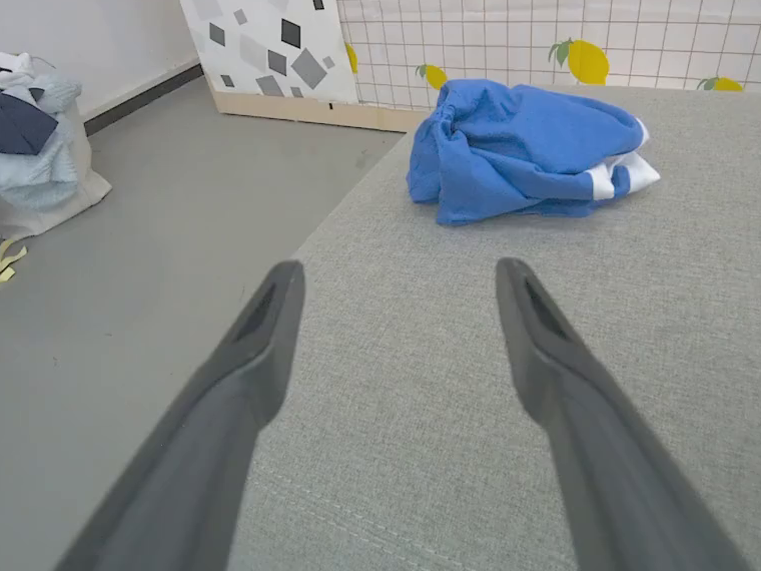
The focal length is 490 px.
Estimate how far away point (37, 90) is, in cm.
106.9
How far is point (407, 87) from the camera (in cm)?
119.2
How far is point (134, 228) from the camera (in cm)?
114.8
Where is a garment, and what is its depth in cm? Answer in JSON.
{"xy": [523, 150], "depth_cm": 32.8}
